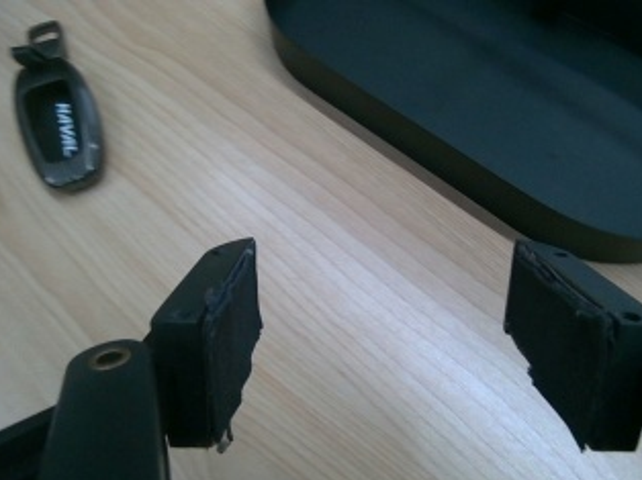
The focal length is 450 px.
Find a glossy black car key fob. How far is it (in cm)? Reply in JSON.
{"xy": [54, 105], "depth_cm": 24.5}
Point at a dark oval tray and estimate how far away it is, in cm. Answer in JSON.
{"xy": [585, 109], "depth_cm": 25.3}
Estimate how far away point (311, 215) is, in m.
0.230
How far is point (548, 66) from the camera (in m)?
0.267
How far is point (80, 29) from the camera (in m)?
0.291
